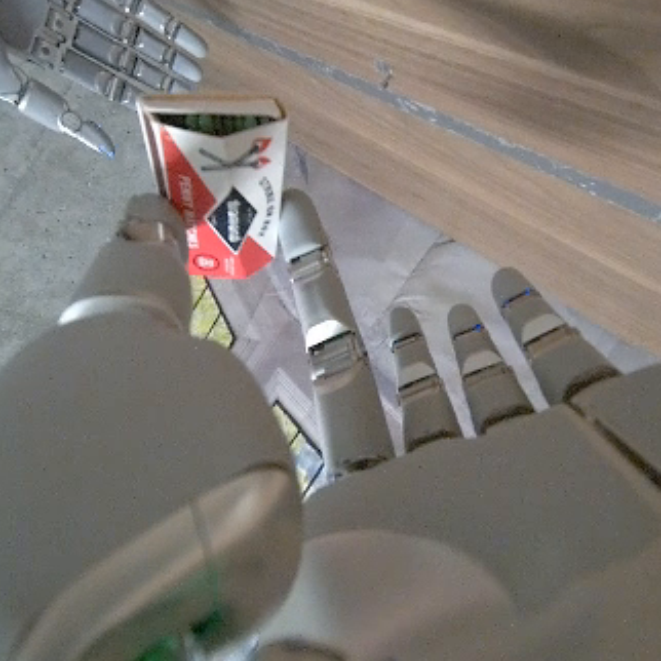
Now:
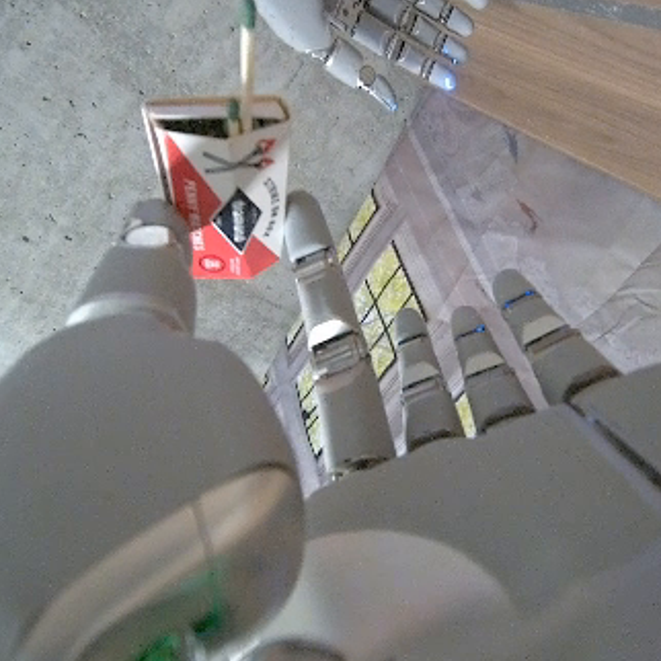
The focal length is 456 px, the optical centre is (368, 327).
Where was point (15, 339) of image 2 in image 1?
out of view
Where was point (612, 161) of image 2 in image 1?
[378, 184]
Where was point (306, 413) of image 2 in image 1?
hidden
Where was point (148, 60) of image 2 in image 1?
out of view
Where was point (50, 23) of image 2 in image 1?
out of view
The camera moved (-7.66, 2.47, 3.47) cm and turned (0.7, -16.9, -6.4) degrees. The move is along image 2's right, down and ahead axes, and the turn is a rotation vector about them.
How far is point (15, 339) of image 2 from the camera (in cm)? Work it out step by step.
Same point in image 1: out of view, so can't triangulate
Depth by eye ≈ 77.7 cm
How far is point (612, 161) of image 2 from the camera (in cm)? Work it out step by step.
Same point in image 1: (378, 184)
Lens distortion: small, but non-square pixels can throw off triangulation
Depth by eye ≈ 50.7 cm
